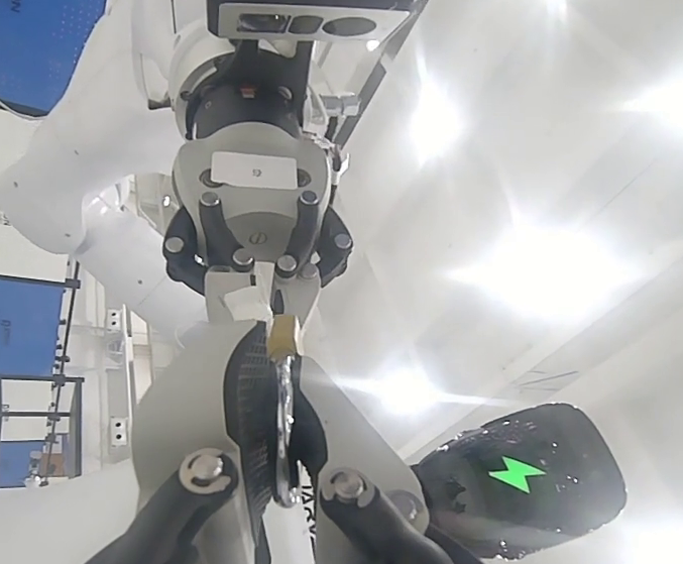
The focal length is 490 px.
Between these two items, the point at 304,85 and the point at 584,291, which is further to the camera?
the point at 584,291

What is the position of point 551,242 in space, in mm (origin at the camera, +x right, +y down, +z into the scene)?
(1791, -323, 4399)

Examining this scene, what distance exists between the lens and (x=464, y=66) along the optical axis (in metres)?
4.93

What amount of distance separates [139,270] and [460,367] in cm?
477.7

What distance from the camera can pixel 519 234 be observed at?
458.5cm

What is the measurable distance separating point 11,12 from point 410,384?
452.9 centimetres

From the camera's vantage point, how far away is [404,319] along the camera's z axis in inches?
213.11

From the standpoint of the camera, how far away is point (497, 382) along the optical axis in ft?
15.48

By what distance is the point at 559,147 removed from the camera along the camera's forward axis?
4.36 meters

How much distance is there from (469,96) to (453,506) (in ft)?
16.09

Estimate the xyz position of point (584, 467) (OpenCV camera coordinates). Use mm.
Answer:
(272, 204, 527)

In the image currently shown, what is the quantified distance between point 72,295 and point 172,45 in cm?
421.4

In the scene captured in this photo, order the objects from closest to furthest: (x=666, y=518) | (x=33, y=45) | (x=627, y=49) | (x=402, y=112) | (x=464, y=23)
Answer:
1. (x=33, y=45)
2. (x=666, y=518)
3. (x=627, y=49)
4. (x=464, y=23)
5. (x=402, y=112)

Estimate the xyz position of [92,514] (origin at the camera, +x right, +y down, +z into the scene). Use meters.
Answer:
(-0.216, 0.198, 0.372)

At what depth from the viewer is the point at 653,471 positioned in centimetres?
378.4

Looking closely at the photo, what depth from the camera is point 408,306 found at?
211.81 inches

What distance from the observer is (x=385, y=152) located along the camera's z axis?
557.4 centimetres

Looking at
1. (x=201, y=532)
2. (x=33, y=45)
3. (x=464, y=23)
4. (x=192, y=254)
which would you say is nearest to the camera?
(x=201, y=532)

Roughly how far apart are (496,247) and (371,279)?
1514mm

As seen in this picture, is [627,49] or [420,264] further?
[420,264]

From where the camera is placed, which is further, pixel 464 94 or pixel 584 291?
pixel 464 94

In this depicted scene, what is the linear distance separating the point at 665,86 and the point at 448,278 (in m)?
2.22

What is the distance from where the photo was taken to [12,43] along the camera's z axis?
106.89 inches
